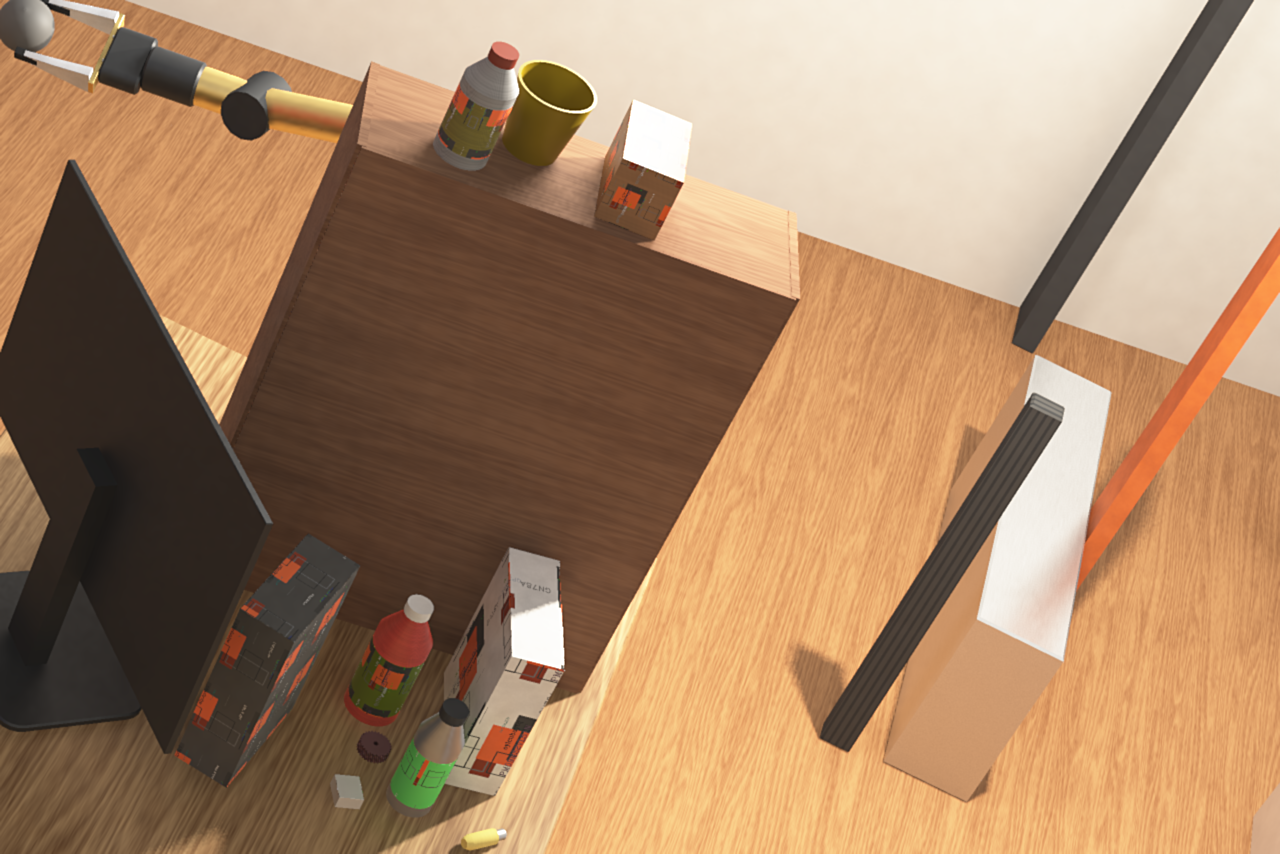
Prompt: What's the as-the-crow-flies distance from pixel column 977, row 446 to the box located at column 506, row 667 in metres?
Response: approximately 2.70 meters

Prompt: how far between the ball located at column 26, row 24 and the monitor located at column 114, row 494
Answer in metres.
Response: approximately 0.68 meters

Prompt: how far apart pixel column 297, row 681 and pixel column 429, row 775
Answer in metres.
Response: approximately 0.18 meters

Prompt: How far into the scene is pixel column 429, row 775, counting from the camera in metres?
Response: approximately 3.21 meters

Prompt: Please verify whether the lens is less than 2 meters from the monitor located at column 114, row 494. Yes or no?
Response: no

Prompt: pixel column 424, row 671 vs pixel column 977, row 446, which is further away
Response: pixel column 977, row 446

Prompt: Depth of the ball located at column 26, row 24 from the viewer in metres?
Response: approximately 3.44 meters

